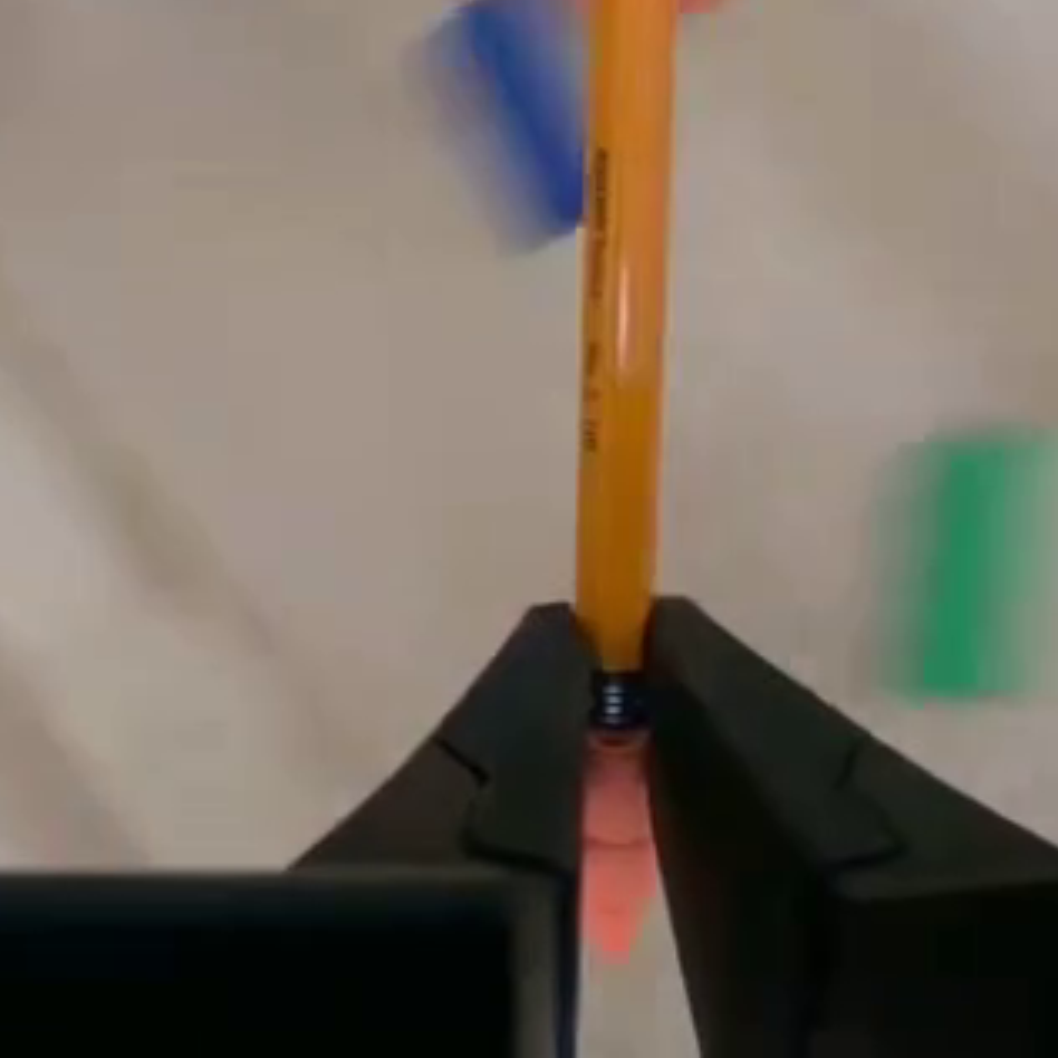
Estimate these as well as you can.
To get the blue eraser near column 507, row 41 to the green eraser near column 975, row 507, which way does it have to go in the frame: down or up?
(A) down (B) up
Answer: A
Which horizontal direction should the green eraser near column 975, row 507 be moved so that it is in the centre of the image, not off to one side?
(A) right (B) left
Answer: B
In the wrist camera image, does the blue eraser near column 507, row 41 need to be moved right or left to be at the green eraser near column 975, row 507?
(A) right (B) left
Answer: A
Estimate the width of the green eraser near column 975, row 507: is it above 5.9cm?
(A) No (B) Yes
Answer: A
